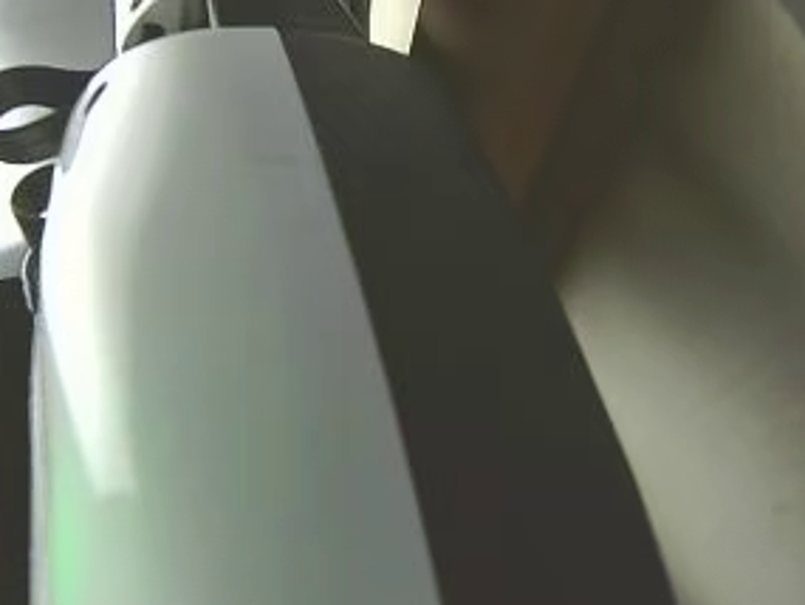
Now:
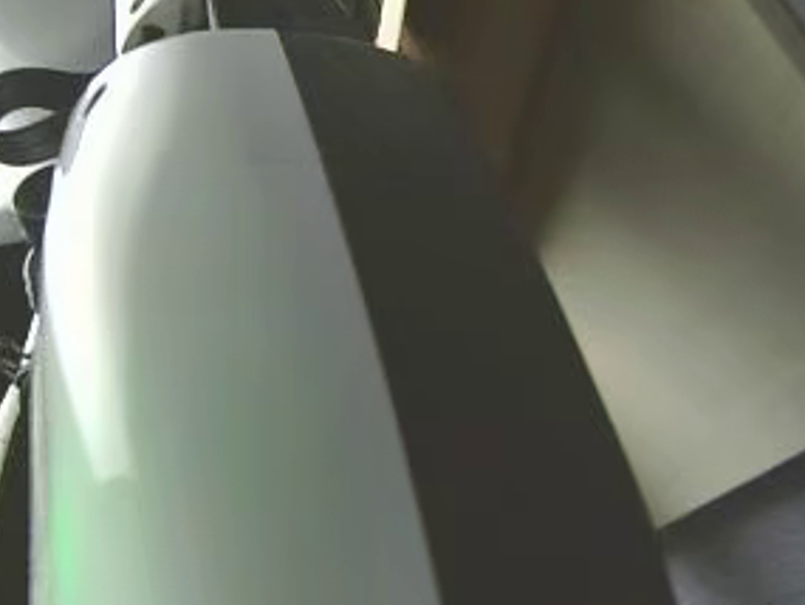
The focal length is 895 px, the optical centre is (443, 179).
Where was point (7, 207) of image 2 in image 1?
hidden
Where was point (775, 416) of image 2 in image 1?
out of view
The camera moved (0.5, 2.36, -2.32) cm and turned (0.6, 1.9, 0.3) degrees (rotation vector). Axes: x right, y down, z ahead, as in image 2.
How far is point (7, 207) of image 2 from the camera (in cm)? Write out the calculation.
Match in image 1: hidden, so can't triangulate
Depth ≈ 51.0 cm
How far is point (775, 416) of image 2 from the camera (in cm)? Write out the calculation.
Match in image 1: out of view, so can't triangulate
Depth ≈ 13.5 cm
